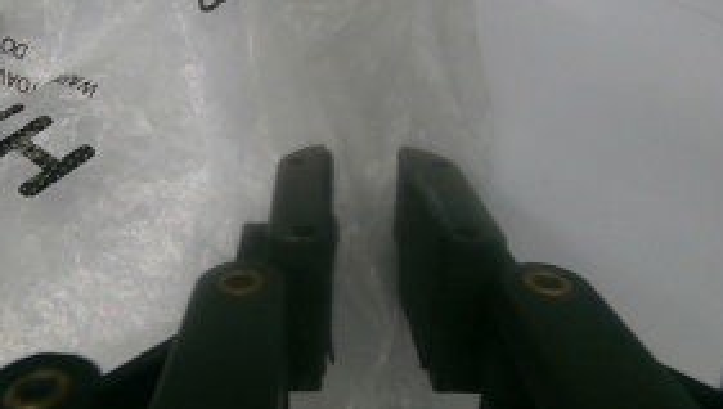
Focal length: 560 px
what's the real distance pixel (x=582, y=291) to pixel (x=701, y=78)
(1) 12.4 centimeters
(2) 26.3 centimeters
(1)
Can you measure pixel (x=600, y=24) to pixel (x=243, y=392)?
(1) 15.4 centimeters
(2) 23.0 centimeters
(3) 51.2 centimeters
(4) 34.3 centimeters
(1)
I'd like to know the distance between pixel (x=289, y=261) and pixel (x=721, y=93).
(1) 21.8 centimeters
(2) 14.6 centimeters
(2)
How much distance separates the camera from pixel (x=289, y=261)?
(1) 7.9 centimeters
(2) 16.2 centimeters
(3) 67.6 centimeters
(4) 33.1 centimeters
(1)
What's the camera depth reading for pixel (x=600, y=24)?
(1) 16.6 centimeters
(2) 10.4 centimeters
(1)
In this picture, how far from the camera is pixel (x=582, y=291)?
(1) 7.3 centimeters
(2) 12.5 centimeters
(1)
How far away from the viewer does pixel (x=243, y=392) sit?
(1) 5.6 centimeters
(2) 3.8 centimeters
(1)
